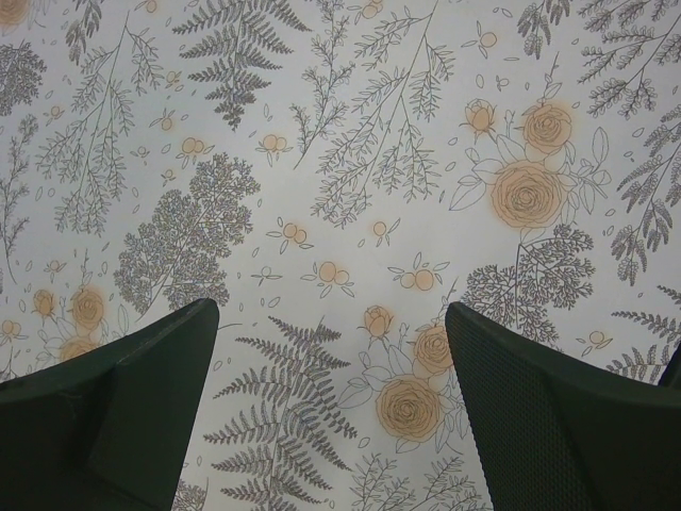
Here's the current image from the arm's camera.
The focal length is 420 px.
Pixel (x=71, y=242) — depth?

12.1 inches

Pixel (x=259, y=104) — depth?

11.0 inches

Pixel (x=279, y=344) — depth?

10.8 inches

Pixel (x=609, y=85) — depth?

9.4 inches

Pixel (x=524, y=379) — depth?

3.5 inches

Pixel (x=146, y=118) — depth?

11.7 inches

